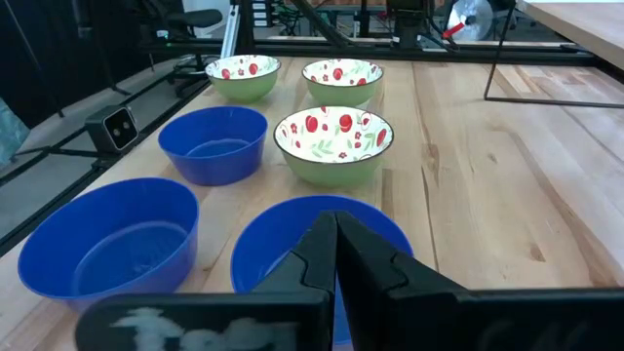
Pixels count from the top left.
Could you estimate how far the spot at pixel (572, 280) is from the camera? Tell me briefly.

I'd estimate 240 mm.

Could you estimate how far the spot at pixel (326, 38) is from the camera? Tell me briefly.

I'd estimate 704 mm.

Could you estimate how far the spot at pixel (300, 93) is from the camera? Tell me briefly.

I'd estimate 547 mm.

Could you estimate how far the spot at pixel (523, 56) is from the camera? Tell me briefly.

I'd estimate 634 mm.

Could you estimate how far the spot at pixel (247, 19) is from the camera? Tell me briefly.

I'd estimate 710 mm.

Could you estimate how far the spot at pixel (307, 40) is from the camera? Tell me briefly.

I'd estimate 754 mm.

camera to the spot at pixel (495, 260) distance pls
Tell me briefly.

Estimated at 257 mm.

